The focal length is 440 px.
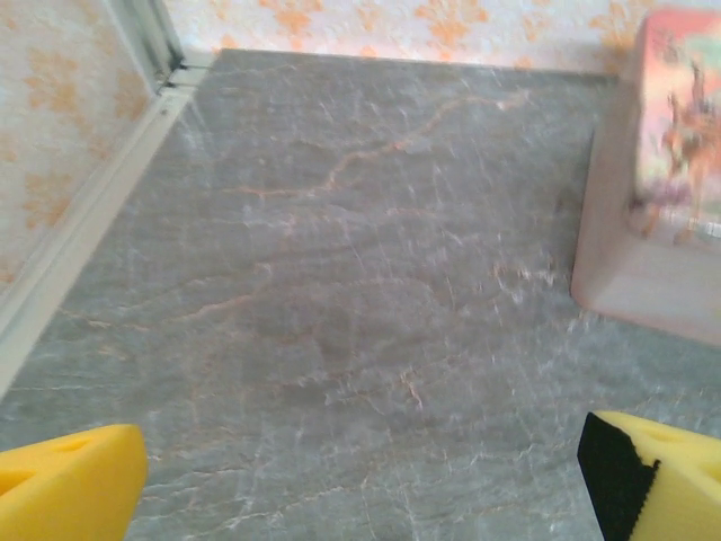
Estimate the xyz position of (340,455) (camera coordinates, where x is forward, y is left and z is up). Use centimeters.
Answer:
(22.0, 0.7, -9.2)

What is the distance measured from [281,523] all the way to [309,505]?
1.5 cm

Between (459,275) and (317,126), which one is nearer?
(459,275)

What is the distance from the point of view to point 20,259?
1.099 ft

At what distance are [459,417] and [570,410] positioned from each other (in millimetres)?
57

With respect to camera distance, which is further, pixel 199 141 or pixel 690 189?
pixel 199 141

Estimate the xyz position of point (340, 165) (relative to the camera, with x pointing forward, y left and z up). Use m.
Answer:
(0.331, 0.011, 0.079)

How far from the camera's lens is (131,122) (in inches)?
17.38

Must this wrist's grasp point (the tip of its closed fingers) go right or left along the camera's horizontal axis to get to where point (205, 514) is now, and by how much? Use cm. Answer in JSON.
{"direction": "left", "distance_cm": 7.2}

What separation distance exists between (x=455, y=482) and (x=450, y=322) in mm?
85

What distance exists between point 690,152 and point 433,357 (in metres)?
0.156

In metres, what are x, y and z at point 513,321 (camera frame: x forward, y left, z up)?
(0.254, -0.091, -0.029)

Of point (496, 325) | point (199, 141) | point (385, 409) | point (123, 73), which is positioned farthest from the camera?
point (123, 73)

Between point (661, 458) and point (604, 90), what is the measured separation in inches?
14.83

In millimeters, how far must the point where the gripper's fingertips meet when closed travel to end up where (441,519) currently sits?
140

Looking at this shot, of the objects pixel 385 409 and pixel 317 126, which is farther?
pixel 317 126

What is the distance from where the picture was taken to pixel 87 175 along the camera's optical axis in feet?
1.316

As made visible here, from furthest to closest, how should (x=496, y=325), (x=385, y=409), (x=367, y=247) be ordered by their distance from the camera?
(x=367, y=247) > (x=496, y=325) > (x=385, y=409)

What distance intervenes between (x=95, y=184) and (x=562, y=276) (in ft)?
1.171

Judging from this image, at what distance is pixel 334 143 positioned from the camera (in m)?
0.345

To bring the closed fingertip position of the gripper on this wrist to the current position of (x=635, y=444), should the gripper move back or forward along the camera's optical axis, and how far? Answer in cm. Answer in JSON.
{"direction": "back", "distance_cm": 1.8}

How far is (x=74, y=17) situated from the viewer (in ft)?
1.199

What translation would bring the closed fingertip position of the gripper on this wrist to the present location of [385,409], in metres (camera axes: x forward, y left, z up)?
(0.138, -0.015, -0.037)

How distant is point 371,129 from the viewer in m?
0.352

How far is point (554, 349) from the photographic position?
9.59 inches

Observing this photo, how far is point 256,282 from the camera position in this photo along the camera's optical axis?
279 millimetres

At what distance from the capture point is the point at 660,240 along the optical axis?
0.628ft
